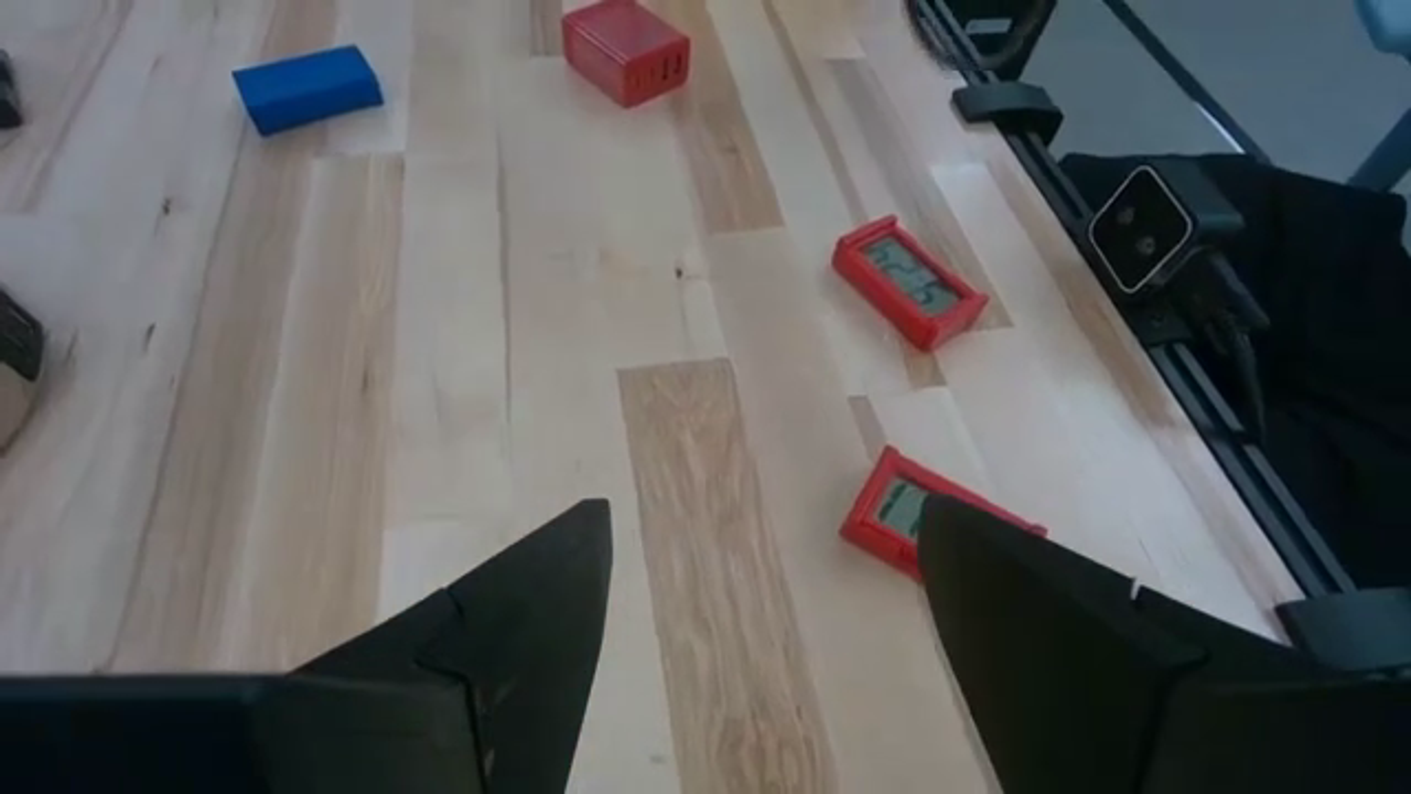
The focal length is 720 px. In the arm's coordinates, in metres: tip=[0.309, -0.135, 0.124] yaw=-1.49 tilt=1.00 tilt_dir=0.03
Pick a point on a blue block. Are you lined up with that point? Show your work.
Blue block: pixel (300, 89)
Where the gripper would land if it went straight down: (714, 736)
Error right in the picture ≈ -0.207 m
Error up in the picture ≈ 0.286 m
Picture right, in the arm's axes = (cos(yaw), sin(yaw)) = (cos(-1.49), sin(-1.49)) = (0.081, -0.997)
Picture up, in the arm's axes = (-sin(yaw), cos(yaw)) = (0.997, 0.081)
Move = error right · picture right + error up · picture up = -0.207 · (0.081, -0.997) + 0.286 · (0.997, 0.081) = (0.268, 0.230) m
Goal = tip + move = (0.309, -0.135) + (0.268, 0.230) = (0.577, 0.095) m
Distance to move = √(0.268² + 0.230²) = 0.353 m
Lined up (within 0.02 m)? 0.353 ≥ 0.02, so no
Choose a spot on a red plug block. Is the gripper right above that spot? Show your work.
Red plug block: pixel (625, 47)
Where the gripper would land if it went straight down: (714, 736)
Error right in the picture ≈ -0.049 m
Error up in the picture ≈ 0.325 m
Picture right, in the arm's axes = (cos(yaw), sin(yaw)) = (cos(-1.49), sin(-1.49)) = (0.081, -0.997)
Picture up, in the arm's axes = (-sin(yaw), cos(yaw)) = (0.997, 0.081)
Move = error right · picture right + error up · picture up = -0.049 · (0.081, -0.997) + 0.325 · (0.997, 0.081) = (0.320, 0.075) m
Goal = tip + move = (0.309, -0.135) + (0.320, 0.075) = (0.629, -0.060) m
Distance to move = √(0.320² + 0.075²) = 0.329 m
Lined up (within 0.02 m)? 0.329 ≥ 0.02, so no
